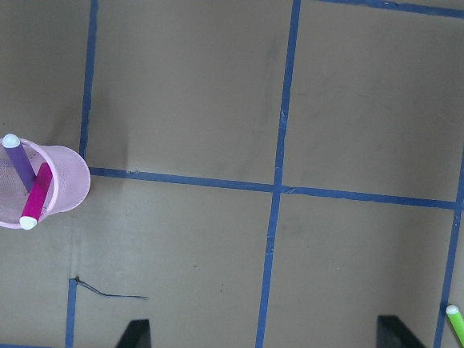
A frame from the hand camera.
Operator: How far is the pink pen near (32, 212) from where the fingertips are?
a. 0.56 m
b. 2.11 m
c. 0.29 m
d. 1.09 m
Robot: c
